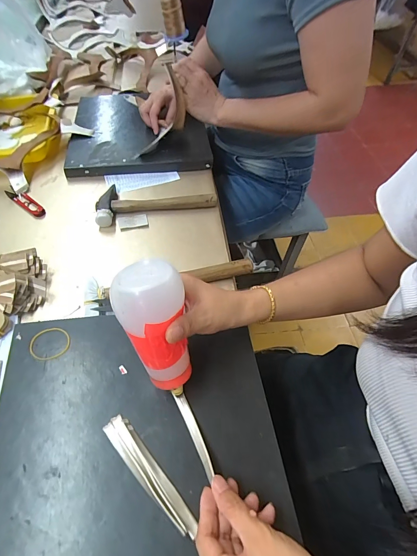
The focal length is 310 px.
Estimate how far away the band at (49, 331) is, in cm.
39.2
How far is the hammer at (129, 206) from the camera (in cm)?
56.9
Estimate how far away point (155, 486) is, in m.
0.301
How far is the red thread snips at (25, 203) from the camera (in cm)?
58.1
